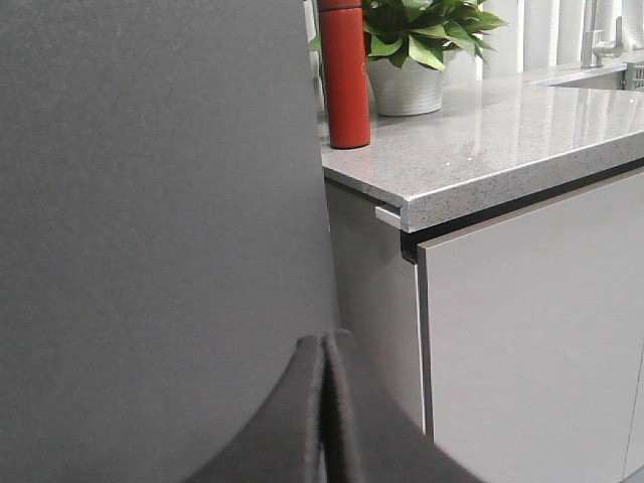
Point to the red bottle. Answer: (344, 75)
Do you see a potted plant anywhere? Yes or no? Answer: Yes
